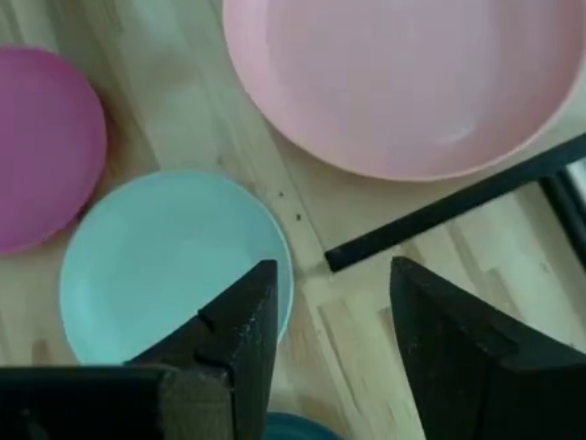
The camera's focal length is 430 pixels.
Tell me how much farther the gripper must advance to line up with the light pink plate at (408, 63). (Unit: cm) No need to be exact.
Roughly 16 centimetres.
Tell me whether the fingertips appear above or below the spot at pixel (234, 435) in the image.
In the image, the fingertips are above the spot at pixel (234, 435).
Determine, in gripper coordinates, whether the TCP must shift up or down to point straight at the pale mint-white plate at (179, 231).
It's down.
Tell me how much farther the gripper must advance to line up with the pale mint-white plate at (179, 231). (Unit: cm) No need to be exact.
Roughly 26 centimetres.
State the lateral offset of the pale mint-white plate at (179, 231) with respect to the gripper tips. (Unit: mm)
Best guess: 116 millimetres to the left.
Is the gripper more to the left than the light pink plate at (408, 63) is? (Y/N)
Y
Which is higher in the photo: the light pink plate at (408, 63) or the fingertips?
In the photo, the light pink plate at (408, 63) appears higher than the fingertips.
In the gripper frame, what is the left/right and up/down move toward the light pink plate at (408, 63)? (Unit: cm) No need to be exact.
Move 5 centimetres to the right and 4 centimetres up.
